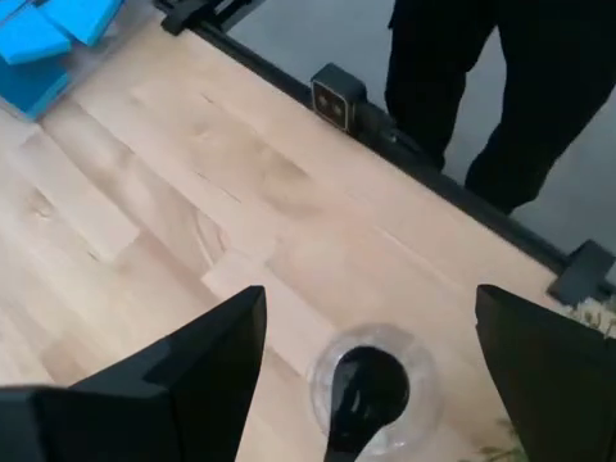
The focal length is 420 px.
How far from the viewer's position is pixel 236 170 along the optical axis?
415 mm

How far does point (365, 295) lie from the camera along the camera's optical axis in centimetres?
34.7

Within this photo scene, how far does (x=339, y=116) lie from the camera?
1.279 ft

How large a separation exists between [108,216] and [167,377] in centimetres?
39.7

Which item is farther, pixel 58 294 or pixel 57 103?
pixel 57 103

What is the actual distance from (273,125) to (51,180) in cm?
23.7

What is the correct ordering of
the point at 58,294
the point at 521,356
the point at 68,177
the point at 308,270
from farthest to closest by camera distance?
the point at 68,177 → the point at 58,294 → the point at 308,270 → the point at 521,356

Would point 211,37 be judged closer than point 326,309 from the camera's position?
No

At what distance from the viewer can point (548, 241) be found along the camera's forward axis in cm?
33.9

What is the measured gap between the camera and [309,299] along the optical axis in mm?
353

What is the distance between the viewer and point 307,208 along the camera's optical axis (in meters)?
0.39

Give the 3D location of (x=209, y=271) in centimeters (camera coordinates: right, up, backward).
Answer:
(-8.7, -3.6, -37.8)

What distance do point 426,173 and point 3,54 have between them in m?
0.46

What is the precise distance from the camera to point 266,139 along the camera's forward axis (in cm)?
42.3

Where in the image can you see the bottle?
(363, 388)

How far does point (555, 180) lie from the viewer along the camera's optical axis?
0.36 m

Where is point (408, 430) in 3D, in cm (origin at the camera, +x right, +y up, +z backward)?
(7.5, -14.9, -30.3)

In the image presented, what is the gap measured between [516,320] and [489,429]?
0.860 ft
